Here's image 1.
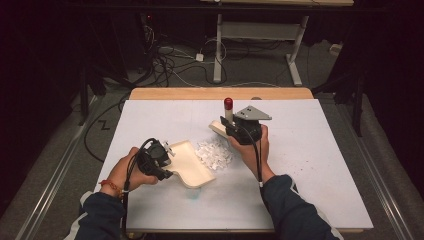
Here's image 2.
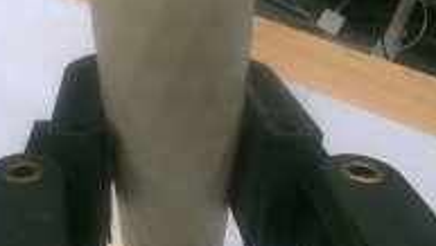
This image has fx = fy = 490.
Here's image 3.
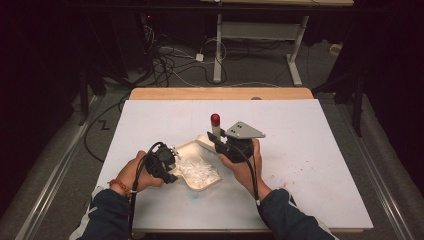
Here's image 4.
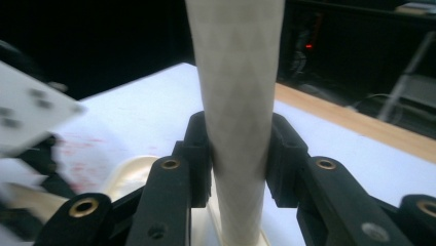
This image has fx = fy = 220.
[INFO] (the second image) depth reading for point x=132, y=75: 7 cm
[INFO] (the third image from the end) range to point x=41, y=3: 38 cm
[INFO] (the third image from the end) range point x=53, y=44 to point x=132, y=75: 30 cm
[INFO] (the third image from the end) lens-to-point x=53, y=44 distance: 34 cm
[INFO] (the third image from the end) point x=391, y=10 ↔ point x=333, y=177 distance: 168 cm
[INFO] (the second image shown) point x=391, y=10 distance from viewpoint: 163 cm
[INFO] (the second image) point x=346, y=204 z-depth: 7 cm
